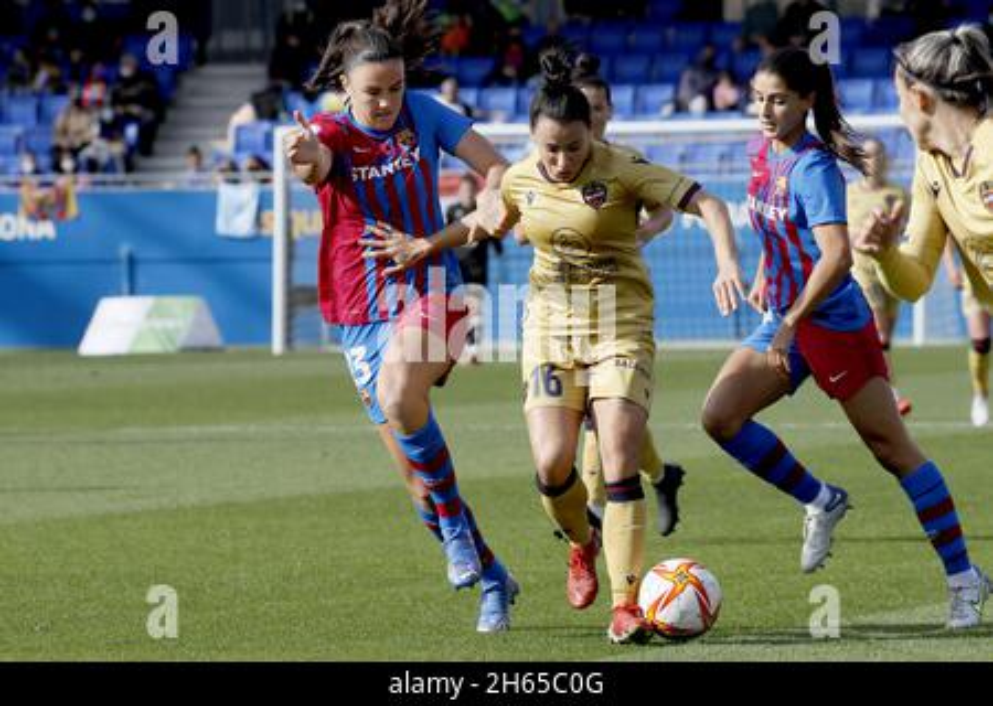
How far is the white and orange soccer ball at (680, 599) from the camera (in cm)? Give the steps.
Edges: (637, 599), (723, 599)
Real span ~ 27.9 cm
Span in pixels = 723 - 637 = 86 px
Focal length ~ 2400 px
Distance = focal length * real span / span in pixels = 2400 * 27.9 / 86 = 778.6 cm
